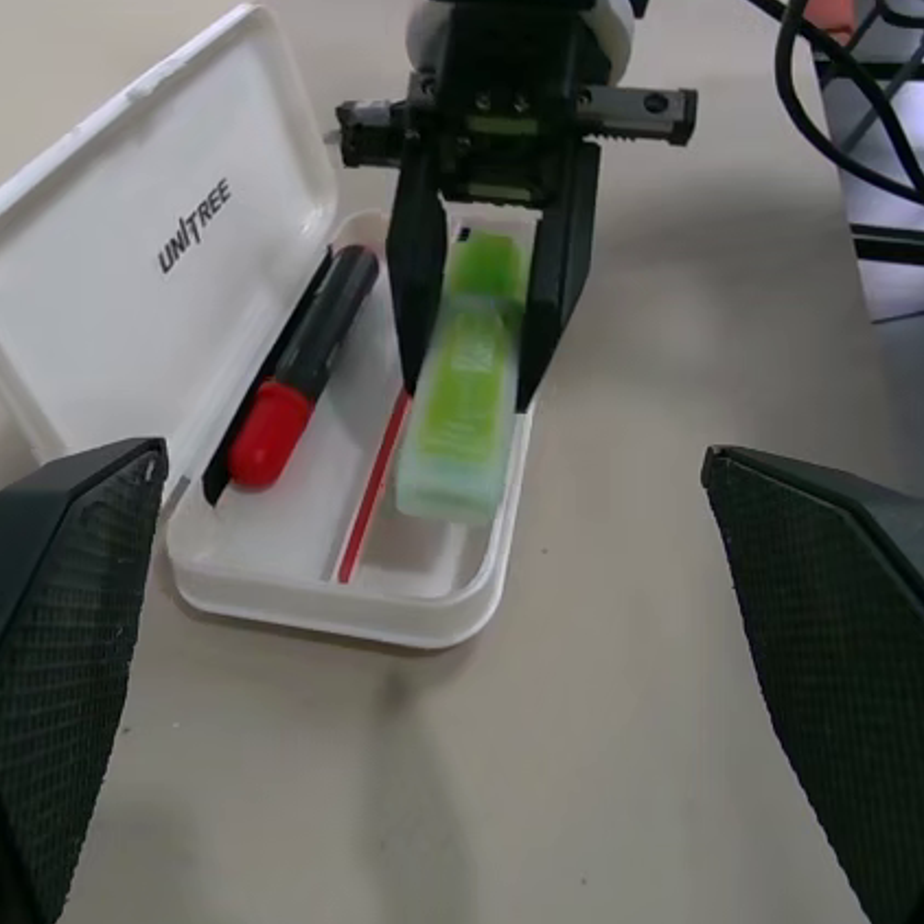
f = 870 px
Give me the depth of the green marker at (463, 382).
About 22 centimeters
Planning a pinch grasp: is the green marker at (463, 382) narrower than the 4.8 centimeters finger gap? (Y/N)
Y
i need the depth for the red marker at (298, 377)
About 27 centimeters
